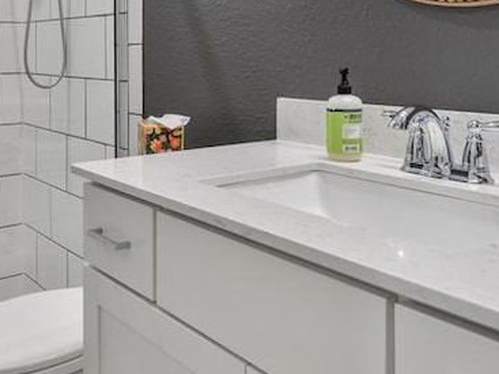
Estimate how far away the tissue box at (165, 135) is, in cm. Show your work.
Opposite edges: (139, 137), (185, 137)
True span ≈ 11.8 cm
Apparent span = 185 - 139 = 46 px
Focal length ≈ 650 px
Distance from the camera = focal length · true span / apparent span = 650 · 11.8 / 46 = 166.7 cm
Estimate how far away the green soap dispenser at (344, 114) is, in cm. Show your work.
Opposite edges: (344, 67), (344, 161)
True span ≈ 17.7 cm
Apparent span = 161 - 67 = 94 px
Distance from the camera = focal length · true span / apparent span = 650 · 17.7 / 94 = 122.4 cm
